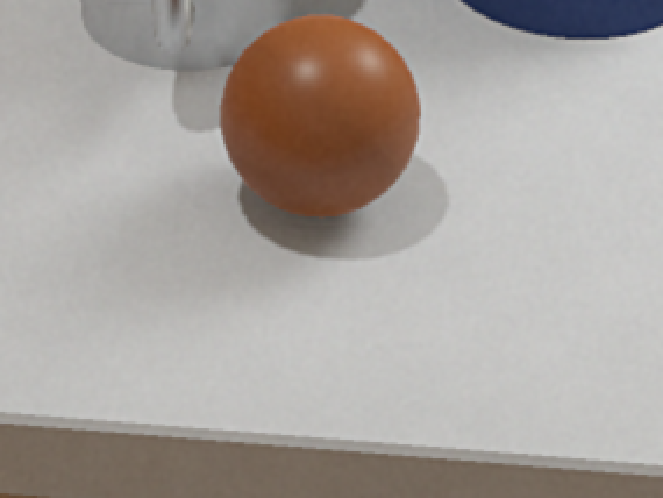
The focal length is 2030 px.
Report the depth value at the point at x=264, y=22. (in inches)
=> Roughly 25.3 inches from the viewpoint.
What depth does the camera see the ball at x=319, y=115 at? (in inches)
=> Estimated at 21.5 inches.
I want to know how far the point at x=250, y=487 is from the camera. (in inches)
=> Close to 20.7 inches.
